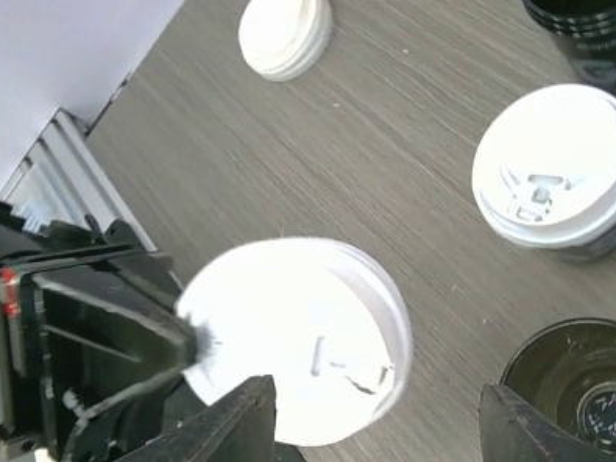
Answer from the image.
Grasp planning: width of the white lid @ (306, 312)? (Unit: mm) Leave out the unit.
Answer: 80
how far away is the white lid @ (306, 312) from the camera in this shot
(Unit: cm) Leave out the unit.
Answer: 22.6
